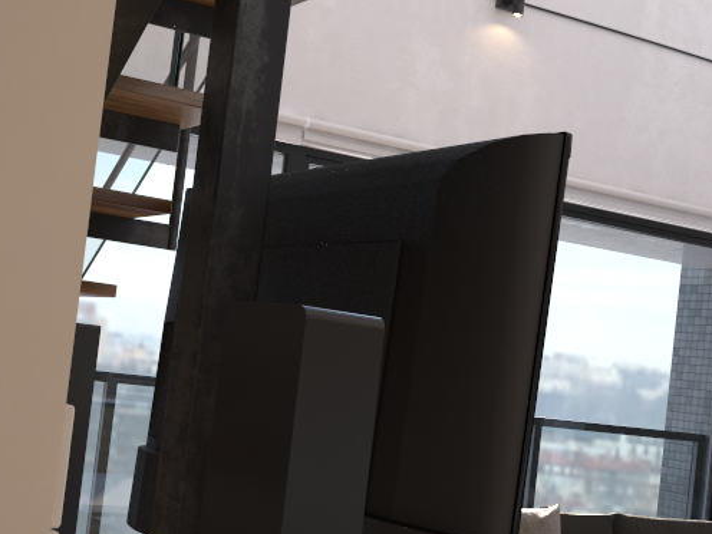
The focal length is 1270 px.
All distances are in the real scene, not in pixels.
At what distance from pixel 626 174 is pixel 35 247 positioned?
5.74 metres

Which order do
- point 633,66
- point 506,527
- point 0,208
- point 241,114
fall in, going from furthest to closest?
point 633,66, point 241,114, point 506,527, point 0,208

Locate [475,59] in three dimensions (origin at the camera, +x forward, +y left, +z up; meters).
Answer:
(5.62, -0.52, 0.90)

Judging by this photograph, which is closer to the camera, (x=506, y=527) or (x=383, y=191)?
(x=506, y=527)

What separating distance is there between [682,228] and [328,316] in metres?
5.55

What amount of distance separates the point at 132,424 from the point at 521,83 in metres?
2.32

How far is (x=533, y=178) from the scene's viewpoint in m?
1.76

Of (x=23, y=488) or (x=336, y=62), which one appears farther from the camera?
(x=336, y=62)

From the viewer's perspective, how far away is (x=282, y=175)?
2318 mm

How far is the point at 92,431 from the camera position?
472 cm

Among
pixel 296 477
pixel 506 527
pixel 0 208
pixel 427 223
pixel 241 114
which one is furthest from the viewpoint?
pixel 241 114

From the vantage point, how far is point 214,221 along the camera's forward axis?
6.90 ft

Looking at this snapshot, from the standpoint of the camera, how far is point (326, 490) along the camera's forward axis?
1044 millimetres

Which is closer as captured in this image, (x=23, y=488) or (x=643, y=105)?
(x=23, y=488)

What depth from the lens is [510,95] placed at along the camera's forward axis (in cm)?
571

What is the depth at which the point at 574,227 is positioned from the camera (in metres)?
6.02

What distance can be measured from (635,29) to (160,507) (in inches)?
180

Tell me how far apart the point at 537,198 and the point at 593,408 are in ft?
14.7

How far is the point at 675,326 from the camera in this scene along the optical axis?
6.36 meters

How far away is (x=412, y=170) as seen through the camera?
193cm

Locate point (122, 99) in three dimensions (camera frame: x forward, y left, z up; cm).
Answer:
(249, 46, 33)

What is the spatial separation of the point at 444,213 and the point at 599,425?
4451mm

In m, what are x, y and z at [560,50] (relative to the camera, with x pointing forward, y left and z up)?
(5.87, -0.92, 0.98)
